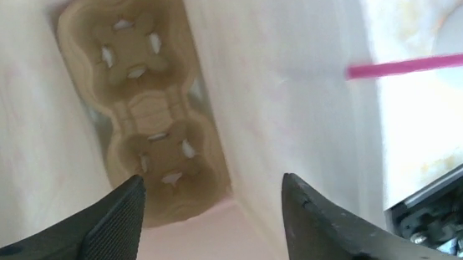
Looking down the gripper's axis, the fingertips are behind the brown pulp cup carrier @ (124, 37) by 209 millimetres.
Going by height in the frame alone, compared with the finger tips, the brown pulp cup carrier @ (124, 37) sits higher.
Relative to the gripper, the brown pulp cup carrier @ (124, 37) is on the left.
